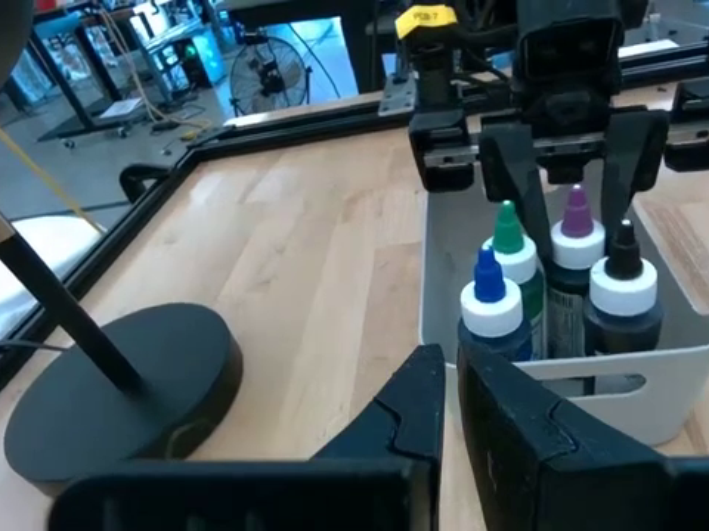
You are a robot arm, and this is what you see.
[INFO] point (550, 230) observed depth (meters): 0.243
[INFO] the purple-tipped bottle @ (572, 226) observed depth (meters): 0.228
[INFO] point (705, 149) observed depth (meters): 0.252
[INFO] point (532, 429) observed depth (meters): 0.063
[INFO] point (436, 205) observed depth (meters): 0.356
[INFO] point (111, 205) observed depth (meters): 2.850
